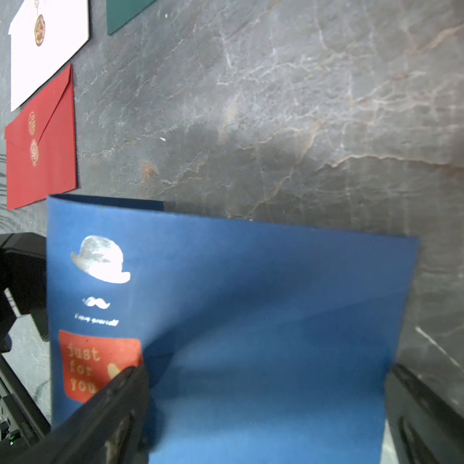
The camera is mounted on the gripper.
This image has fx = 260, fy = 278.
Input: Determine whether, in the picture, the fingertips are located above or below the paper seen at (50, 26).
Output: below
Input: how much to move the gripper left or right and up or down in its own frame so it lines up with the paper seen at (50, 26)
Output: 225 mm left; 144 mm up
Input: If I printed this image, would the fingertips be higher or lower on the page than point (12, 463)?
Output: higher
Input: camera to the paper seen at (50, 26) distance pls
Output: 266 mm
